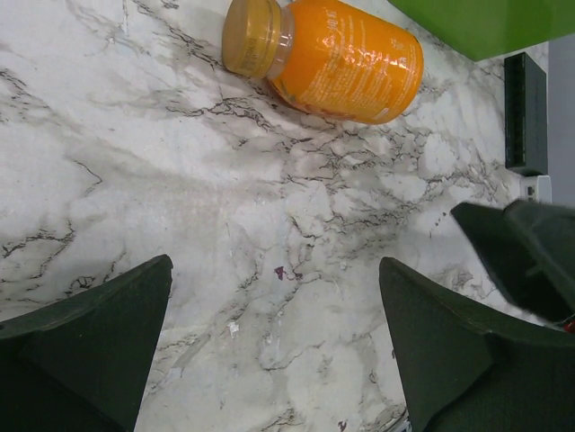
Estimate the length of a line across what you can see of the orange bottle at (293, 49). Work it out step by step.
Actual span: about 12.1 cm
Opposite edges: (223, 35), (421, 77)
Span in pixels = sqrt((421 - 223)^2 + (77 - 35)^2) = 202 px
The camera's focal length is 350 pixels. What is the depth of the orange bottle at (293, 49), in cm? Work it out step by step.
Distance = focal length * actual span / span in pixels = 350 * 12.1 / 202 = 21.0 cm
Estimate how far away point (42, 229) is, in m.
0.149
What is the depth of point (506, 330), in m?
0.072
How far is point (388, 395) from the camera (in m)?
0.305
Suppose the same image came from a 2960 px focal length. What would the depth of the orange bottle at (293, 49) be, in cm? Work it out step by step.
Distance = focal length * actual span / span in pixels = 2960 * 12.1 / 202 = 177.3 cm
